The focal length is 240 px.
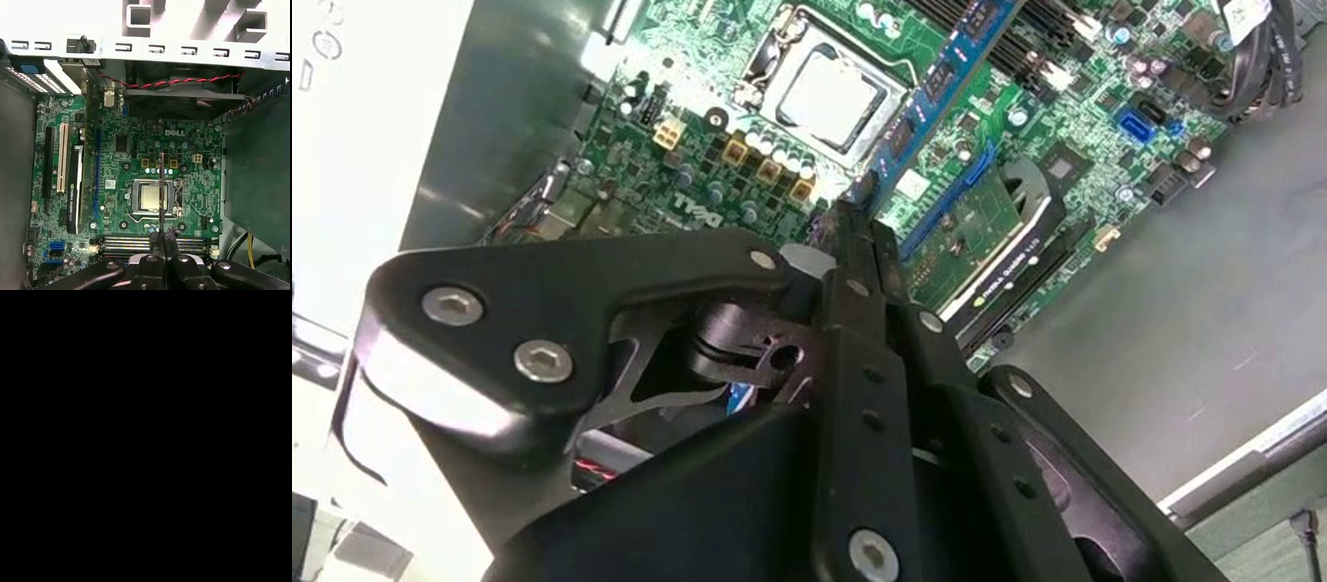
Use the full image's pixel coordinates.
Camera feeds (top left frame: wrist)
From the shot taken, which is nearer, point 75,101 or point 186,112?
point 186,112

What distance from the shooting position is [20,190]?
0.932 feet

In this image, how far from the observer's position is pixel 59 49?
160mm

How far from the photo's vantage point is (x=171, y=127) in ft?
1.04

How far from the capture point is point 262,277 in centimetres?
9.6

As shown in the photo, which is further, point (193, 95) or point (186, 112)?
point (186, 112)

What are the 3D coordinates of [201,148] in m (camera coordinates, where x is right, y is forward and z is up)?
(0.074, 0.315, -0.004)

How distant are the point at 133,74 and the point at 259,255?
296mm

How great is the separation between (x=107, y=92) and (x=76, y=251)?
202 millimetres

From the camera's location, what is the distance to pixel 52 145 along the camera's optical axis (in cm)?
30.7

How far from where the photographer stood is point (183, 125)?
1.040 ft

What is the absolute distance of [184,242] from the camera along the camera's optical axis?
0.30 meters

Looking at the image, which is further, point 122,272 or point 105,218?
point 105,218

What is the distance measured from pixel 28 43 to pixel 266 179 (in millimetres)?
220

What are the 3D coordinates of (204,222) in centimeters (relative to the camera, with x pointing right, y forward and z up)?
(7.7, 30.5, -10.0)

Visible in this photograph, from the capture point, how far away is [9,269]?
10.33 inches

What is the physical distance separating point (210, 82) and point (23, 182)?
24.6cm
